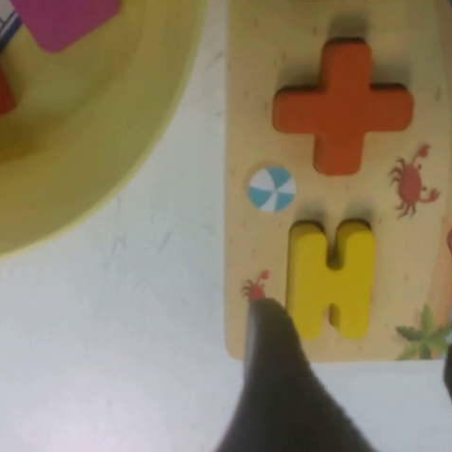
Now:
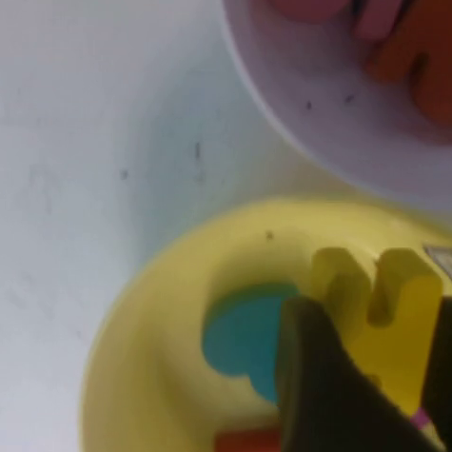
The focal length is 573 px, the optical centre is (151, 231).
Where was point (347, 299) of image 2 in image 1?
moved
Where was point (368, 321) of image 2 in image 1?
moved
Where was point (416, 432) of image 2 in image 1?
on the gripper
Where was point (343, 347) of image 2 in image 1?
on the gripper
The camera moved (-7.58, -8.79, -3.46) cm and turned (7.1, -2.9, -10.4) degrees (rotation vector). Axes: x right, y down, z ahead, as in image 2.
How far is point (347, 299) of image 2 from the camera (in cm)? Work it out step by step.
Same point in image 1: it moved, so can't triangulate
Depth ≈ 11.4 cm
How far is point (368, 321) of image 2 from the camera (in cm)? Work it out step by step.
Same point in image 1: it moved, so can't triangulate
Depth ≈ 11.7 cm
